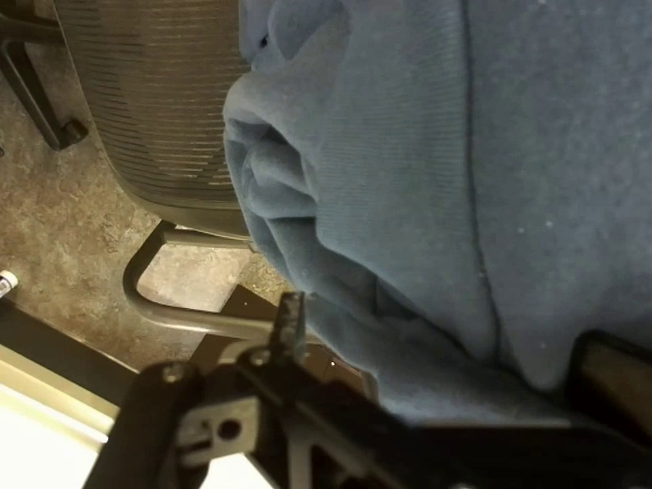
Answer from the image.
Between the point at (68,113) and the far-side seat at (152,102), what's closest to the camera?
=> far-side seat at (152,102)
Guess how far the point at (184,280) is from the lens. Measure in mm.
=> 1564
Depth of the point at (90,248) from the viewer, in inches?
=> 61.5
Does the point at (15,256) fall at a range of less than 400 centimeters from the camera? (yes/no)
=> yes
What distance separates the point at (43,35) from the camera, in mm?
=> 1084
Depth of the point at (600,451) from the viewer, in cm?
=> 8.8
